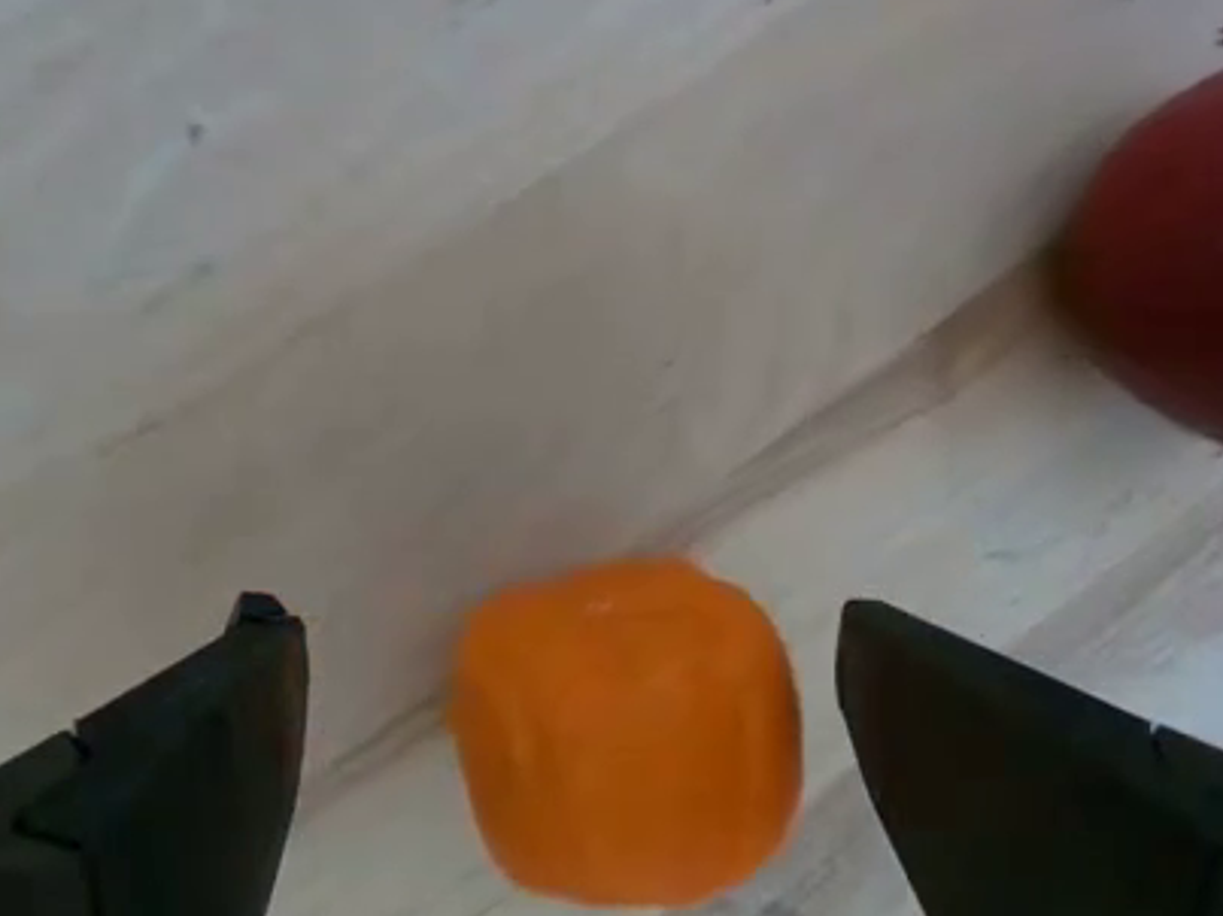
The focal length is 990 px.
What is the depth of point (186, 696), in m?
0.081
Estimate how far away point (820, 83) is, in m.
0.135
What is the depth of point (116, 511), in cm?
12.3
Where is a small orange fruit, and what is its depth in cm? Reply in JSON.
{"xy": [623, 677], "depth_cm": 10.5}
